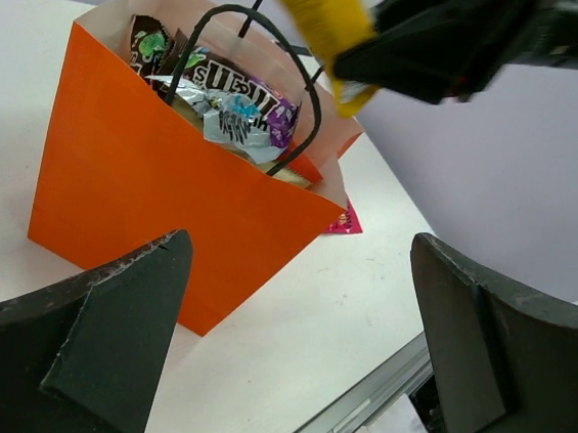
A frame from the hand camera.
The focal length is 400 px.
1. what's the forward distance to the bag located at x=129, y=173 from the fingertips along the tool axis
roughly 11.6 cm
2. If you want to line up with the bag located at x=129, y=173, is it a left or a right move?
left
